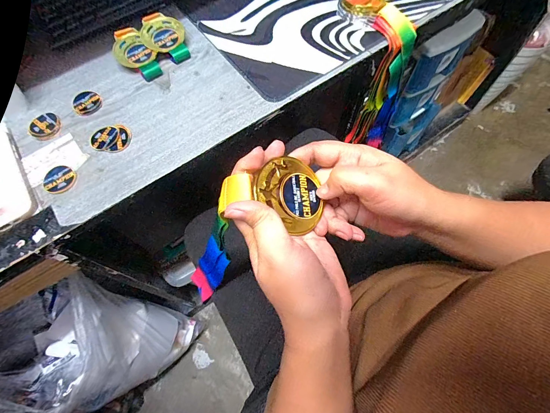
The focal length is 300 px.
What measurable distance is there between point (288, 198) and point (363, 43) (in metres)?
0.336

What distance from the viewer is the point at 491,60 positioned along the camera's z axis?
3.193 ft

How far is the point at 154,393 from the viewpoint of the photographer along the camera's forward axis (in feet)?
2.818

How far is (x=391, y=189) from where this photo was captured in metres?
0.224

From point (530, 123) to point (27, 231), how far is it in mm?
1596

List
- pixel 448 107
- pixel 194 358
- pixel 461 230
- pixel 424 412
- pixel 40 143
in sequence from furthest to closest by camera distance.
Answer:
pixel 448 107, pixel 194 358, pixel 40 143, pixel 461 230, pixel 424 412

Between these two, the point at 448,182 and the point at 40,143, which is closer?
the point at 40,143

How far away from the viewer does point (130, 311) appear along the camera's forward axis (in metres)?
0.645

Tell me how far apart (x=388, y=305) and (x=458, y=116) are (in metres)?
1.065

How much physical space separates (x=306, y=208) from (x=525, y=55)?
113.6cm

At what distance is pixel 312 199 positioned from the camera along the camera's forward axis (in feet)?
0.820

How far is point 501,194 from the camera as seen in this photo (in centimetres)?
105.7

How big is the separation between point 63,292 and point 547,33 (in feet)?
4.911

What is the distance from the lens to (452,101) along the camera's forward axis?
3.570 feet

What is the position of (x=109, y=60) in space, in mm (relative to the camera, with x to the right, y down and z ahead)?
(-253, -224, 455)

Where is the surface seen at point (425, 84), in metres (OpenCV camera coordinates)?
(0.383, -0.311, 0.756)

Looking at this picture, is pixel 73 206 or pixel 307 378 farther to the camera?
pixel 73 206

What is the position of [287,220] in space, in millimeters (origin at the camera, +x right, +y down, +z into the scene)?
(10, 11, 236)

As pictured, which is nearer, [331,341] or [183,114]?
[331,341]

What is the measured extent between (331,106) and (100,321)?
0.624 metres

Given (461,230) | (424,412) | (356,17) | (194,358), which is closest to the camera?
(424,412)

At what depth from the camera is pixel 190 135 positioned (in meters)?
0.390

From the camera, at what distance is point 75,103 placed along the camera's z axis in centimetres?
42.3
